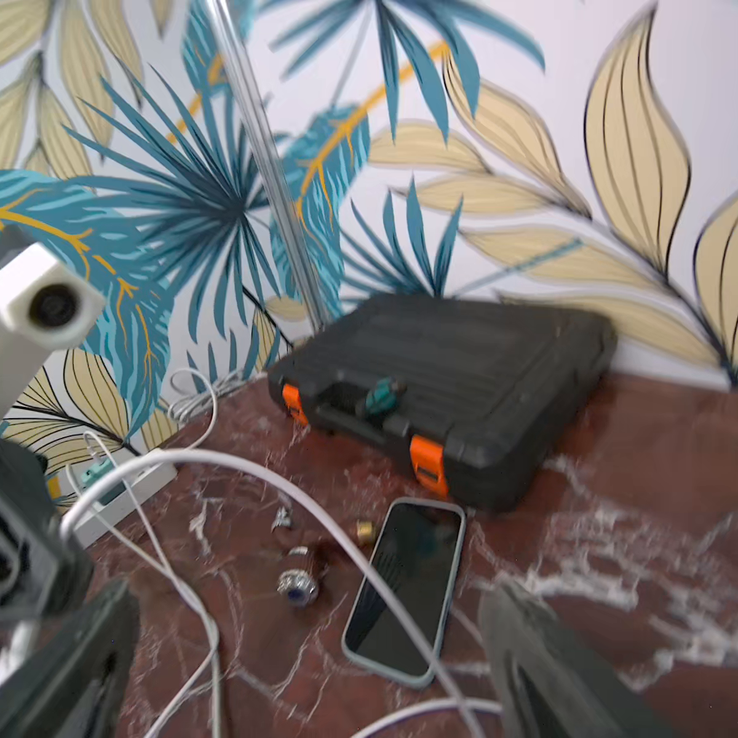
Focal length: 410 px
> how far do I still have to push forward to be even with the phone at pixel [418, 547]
8.3 inches
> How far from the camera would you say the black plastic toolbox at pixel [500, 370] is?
17.4 inches
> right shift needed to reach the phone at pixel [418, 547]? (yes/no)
yes
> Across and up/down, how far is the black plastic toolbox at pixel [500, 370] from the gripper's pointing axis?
8.0 inches to the right, 4.6 inches down
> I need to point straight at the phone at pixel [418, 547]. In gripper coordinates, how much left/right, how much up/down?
3.9 inches to the right, 8.9 inches down
